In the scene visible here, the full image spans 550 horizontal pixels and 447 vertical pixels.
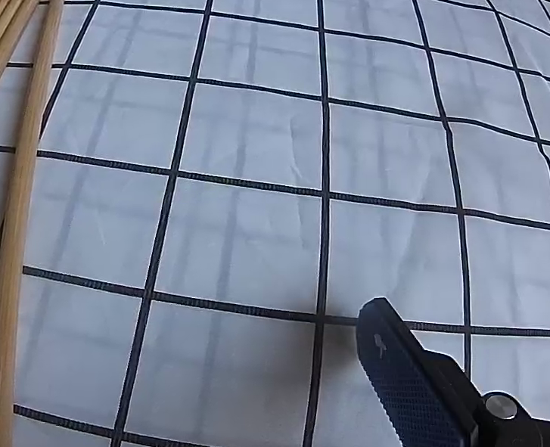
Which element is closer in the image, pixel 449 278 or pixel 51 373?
pixel 51 373

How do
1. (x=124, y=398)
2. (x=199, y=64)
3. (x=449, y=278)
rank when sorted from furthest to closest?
1. (x=199, y=64)
2. (x=449, y=278)
3. (x=124, y=398)

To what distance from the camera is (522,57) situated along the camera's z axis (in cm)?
19.0

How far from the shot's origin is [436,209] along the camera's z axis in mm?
146

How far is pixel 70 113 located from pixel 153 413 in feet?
0.33

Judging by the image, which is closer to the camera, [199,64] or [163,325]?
[163,325]

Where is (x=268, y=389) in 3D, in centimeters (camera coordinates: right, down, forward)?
(0.0, 4.2, 11.4)

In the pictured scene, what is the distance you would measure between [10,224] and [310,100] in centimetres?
10.6

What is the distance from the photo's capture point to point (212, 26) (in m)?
0.17

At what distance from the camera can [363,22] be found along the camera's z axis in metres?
0.18

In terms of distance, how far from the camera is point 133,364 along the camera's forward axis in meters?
0.11

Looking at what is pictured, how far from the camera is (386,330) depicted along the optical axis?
101 millimetres

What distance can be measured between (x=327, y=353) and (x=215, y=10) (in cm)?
13.6

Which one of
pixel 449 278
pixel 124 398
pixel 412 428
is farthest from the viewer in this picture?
pixel 449 278

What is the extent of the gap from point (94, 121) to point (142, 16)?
5.6cm

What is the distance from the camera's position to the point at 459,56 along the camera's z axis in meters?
0.18

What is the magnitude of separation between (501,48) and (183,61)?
0.15 m

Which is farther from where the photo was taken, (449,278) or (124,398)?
(449,278)

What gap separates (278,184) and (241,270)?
3.0 centimetres

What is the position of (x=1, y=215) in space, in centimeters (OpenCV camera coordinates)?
(-8.0, -0.1, 12.1)

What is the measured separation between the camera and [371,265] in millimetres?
134

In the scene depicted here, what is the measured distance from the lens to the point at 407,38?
0.18 metres

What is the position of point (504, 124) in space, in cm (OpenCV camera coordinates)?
(9.4, -3.6, 16.8)
